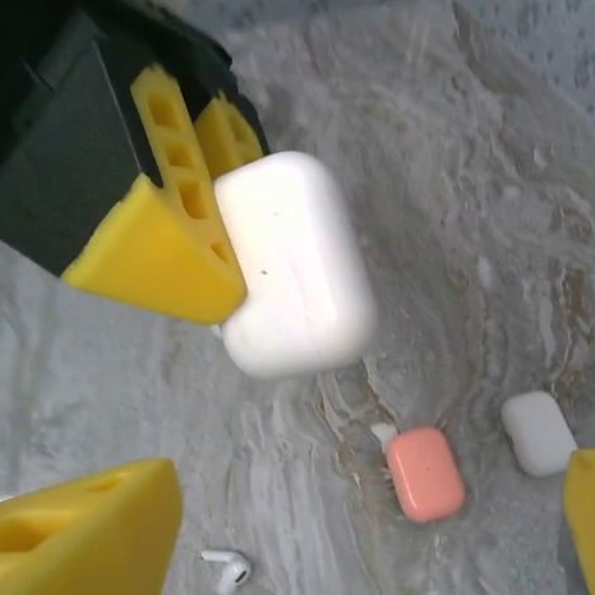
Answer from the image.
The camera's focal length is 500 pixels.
For 'the gripper does not have the white stemmed earbud @ 235,575 on its ___ side' to be inaccurate in the camera view, which word goes in the blank, left or right?
left
If the camera pans right, will the pink case @ 429,483 drift toward the middle of the frame?
yes
